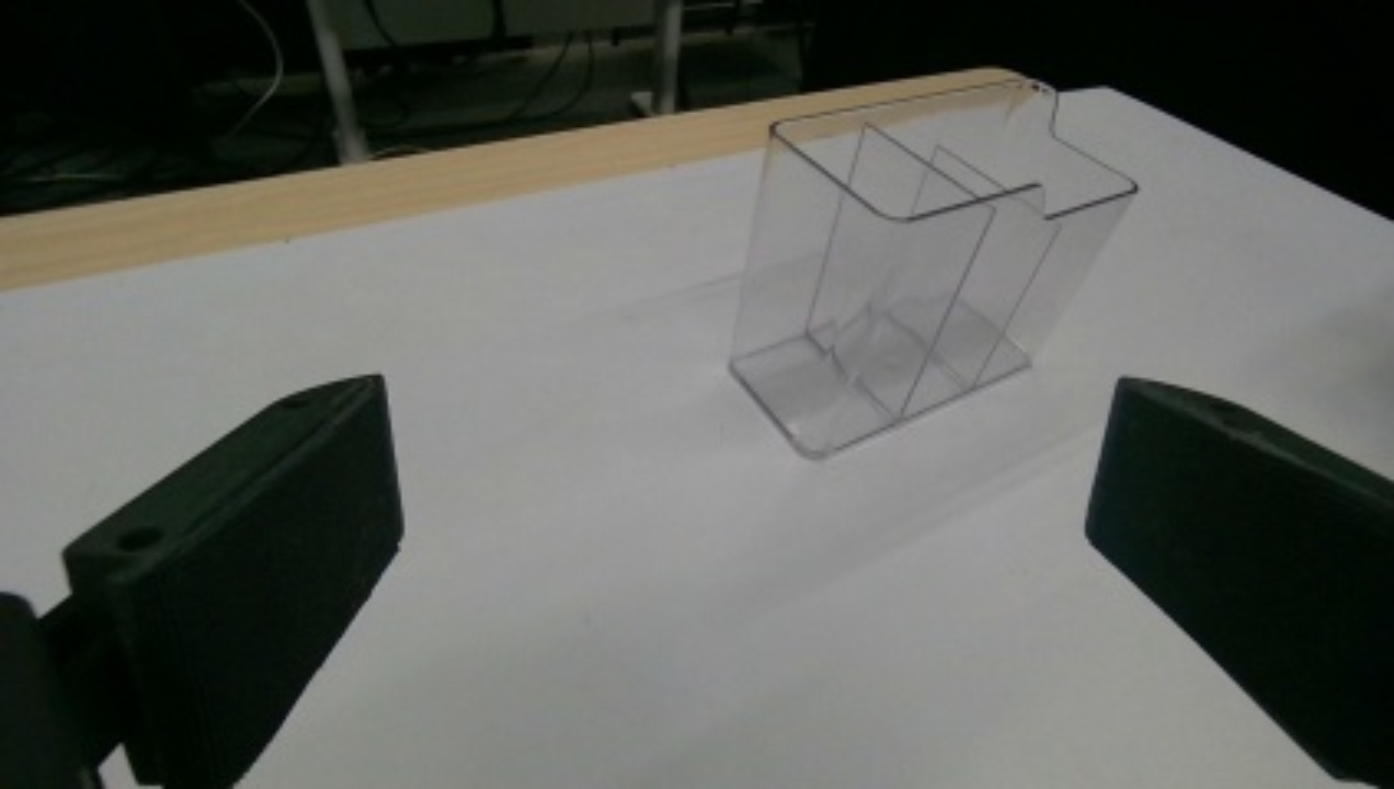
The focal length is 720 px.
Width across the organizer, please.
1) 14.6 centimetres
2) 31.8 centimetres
1
